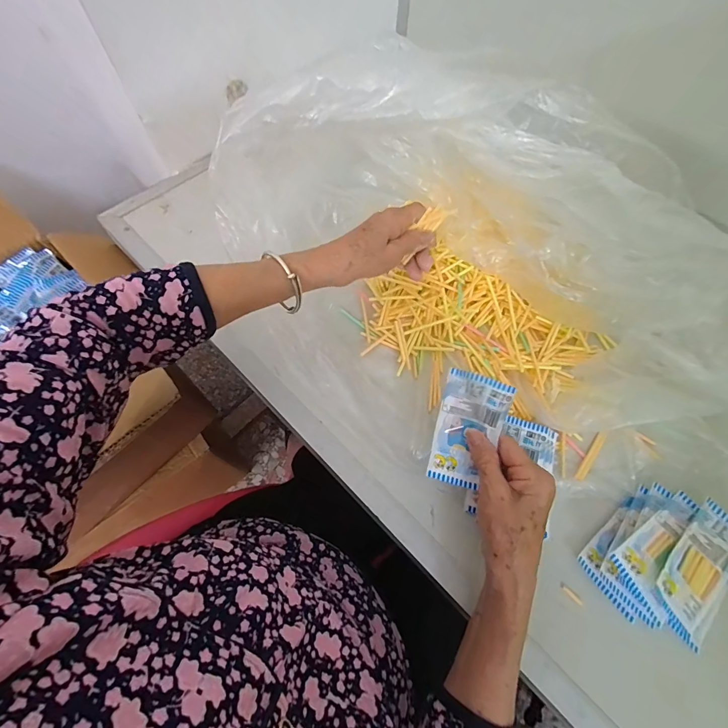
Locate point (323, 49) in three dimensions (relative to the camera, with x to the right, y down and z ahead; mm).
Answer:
(-70, -539, 651)

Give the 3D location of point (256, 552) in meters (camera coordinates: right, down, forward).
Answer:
(-0.090, 0.157, 0.317)

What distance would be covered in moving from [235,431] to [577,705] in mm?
794

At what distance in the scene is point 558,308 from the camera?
0.436m

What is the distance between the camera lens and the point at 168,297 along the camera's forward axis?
0.986 ft

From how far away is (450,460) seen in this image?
0.339 m

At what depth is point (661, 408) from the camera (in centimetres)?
36.5

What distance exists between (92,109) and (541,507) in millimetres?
895

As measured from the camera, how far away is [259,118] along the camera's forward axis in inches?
12.91

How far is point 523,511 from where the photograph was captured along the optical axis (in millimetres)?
290

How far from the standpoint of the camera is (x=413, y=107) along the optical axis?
13.09 inches

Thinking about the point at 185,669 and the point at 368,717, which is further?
the point at 368,717

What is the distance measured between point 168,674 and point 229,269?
0.891 ft

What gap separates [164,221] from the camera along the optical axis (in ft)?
1.751

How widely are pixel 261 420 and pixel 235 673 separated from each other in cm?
75.8

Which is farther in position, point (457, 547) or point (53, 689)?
point (457, 547)

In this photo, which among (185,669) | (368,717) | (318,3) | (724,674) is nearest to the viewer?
(185,669)

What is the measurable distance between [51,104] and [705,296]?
95.8 centimetres

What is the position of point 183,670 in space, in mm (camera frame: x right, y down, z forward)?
(-98, 165, 205)

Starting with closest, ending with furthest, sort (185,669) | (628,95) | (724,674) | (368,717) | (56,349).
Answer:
(185,669) < (56,349) < (368,717) < (724,674) < (628,95)

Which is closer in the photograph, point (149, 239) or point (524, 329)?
point (524, 329)

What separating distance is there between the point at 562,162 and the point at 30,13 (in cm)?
74.7

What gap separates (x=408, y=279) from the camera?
470 mm
